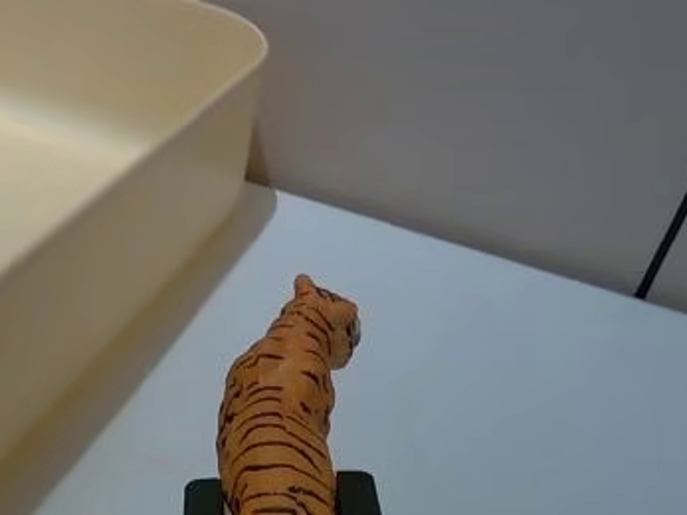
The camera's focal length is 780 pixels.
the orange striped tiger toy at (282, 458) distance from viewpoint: 6 in
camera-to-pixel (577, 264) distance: 15 in
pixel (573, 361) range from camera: 13 in
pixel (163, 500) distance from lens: 9 in
